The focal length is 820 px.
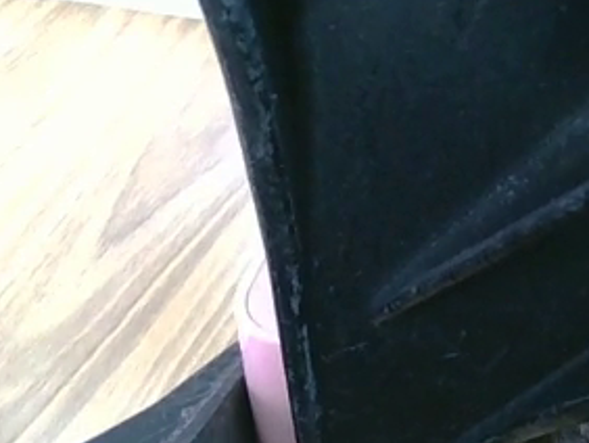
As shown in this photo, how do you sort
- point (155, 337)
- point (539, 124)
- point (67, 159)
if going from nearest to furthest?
point (539, 124)
point (155, 337)
point (67, 159)

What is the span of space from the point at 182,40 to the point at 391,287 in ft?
0.83

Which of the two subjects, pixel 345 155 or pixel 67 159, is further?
pixel 67 159

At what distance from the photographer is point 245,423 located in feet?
0.46

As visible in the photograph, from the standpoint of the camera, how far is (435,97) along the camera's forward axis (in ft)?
0.23

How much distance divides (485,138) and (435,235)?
11mm

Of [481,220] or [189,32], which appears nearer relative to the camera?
[481,220]

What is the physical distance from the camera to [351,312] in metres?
0.09

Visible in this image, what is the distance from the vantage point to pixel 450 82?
6.9 cm

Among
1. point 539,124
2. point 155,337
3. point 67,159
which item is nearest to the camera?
point 539,124

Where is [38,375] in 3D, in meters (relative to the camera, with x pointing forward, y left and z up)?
(0.278, 0.082, -0.050)

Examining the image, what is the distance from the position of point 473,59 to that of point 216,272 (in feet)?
0.74

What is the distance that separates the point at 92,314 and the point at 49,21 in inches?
4.54

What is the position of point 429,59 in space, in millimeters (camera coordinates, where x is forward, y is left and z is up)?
(69, -11, 14)

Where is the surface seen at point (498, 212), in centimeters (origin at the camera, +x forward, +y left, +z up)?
(7.4, -1.9, 0.1)

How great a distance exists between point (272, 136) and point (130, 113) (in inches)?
9.55

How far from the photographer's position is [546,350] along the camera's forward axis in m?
0.08

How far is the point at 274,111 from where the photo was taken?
76 mm

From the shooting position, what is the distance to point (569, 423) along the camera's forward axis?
84 mm

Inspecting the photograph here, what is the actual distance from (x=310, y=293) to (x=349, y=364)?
10mm

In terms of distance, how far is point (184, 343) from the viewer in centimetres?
27.9

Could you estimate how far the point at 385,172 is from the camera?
2.99 inches
